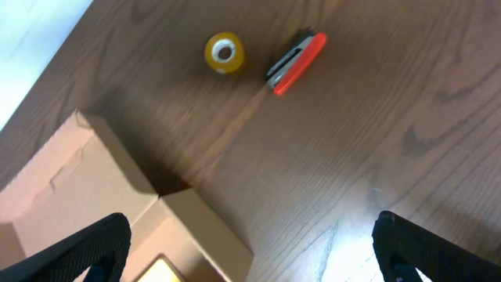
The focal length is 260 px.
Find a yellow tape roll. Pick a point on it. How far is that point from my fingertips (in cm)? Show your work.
Where the fingertips would meet: pixel (247, 233), depth ≈ 9.5 cm
Yellow tape roll: pixel (225, 57), depth ≈ 38.9 cm
Forward = object depth - fingertip depth = 38.9 - 9.5 = 29.4 cm
Right of the fingertips ≈ -3.5 cm
Down from the fingertips ≈ -16.1 cm
Distance = √(forward² + right² + down²) = √(29.4² + (-3.5)² + (-16.1)²) = 33.7 cm
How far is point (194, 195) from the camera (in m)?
0.364
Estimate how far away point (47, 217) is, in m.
0.327
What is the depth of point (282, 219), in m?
0.356
